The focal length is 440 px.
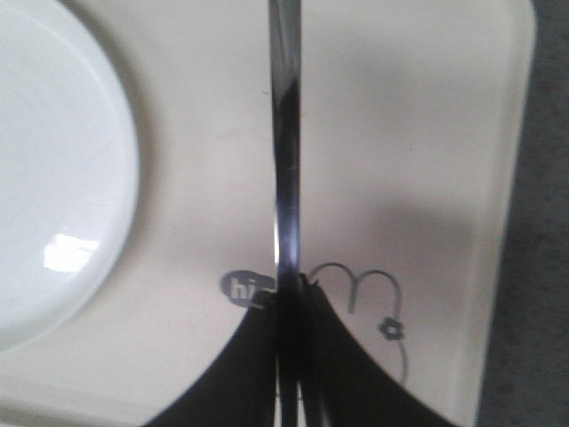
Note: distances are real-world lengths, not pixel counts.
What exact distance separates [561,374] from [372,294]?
0.10m

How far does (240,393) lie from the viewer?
0.227 feet

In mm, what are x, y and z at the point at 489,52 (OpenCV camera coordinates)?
(102, -74, 217)

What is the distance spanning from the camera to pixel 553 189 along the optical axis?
219mm

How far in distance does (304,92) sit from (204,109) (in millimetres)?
50

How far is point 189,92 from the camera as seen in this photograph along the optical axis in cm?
21.7

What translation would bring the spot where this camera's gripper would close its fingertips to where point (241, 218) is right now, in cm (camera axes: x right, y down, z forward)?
(-2.3, -2.4, 10.1)

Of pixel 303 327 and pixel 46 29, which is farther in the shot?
pixel 46 29

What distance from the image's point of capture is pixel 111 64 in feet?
0.71

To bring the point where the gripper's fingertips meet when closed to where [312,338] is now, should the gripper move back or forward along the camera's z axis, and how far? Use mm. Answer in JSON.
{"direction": "back", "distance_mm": 30}

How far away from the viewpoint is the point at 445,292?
0.22 metres

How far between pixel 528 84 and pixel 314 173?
11.5cm

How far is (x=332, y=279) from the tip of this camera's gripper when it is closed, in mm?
104

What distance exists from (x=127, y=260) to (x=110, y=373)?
0.06 m

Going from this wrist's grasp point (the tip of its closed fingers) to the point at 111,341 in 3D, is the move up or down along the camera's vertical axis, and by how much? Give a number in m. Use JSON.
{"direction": "down", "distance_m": 0.036}

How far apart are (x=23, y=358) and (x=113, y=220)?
84 millimetres

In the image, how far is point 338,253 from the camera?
218mm

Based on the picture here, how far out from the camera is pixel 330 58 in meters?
0.22

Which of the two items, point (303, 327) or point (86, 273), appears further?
point (86, 273)

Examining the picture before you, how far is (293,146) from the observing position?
94 mm

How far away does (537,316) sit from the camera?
220mm

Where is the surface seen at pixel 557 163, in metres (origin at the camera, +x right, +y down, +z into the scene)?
(0.137, -0.020, 0.219)

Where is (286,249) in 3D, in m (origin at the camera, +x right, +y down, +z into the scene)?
(0.001, 0.012, 0.109)

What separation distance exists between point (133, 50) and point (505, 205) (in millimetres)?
199

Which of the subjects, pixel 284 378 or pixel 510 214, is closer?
pixel 284 378
